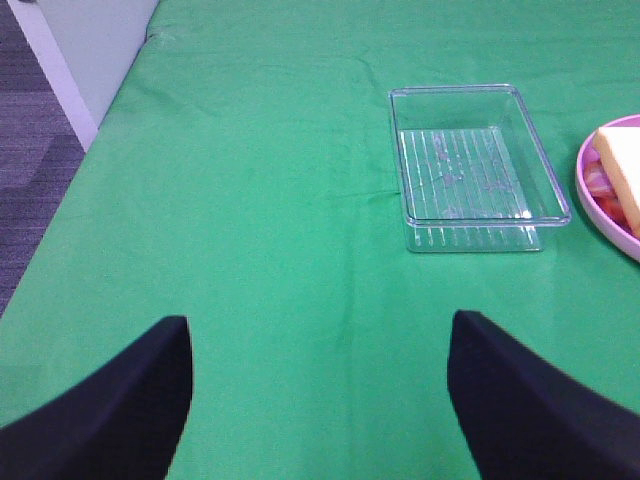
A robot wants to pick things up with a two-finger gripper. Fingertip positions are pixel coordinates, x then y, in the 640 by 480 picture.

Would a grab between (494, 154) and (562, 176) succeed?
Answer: Yes

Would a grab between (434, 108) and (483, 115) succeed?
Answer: No

